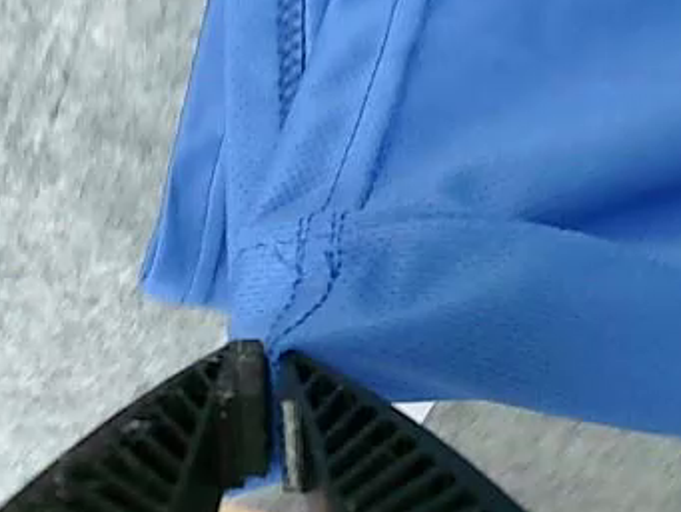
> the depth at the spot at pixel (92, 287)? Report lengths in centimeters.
23.5 centimeters.
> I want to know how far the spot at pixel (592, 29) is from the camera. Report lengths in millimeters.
198 millimeters.
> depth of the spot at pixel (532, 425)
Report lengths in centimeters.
25.8 centimeters.
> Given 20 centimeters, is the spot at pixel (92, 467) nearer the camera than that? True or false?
True.
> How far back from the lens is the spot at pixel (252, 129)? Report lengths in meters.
0.196 meters.
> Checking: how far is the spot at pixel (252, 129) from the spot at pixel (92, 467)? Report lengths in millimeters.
108 millimeters.
